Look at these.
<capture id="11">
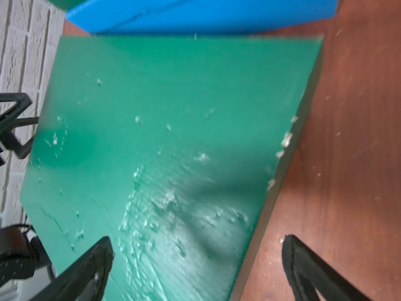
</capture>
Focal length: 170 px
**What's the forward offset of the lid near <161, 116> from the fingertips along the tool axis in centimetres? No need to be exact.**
7

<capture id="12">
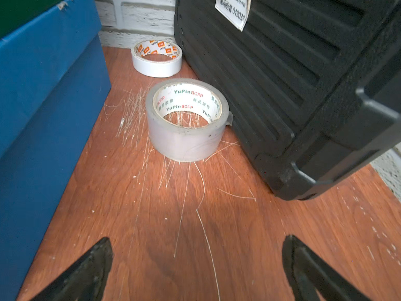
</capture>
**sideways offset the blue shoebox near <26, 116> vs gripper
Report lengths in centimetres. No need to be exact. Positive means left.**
12

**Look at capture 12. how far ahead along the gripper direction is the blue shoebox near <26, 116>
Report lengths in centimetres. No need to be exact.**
5

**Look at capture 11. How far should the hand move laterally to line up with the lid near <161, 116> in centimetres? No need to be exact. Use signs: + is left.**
3

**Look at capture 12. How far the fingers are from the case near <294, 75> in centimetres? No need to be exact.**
13

